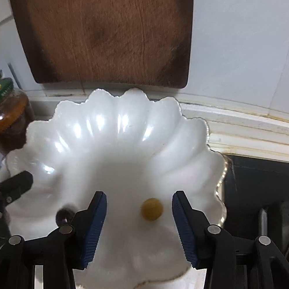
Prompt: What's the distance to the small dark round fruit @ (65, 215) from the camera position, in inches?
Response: 7.6 in

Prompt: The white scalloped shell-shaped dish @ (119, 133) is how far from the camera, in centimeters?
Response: 29.2 cm

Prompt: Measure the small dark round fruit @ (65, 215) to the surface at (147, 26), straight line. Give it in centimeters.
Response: 24.6 cm

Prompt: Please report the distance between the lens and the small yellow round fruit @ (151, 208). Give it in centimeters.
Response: 19.9 cm

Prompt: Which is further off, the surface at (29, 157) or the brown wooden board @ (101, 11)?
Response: The surface at (29, 157)

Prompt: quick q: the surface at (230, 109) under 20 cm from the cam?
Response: No

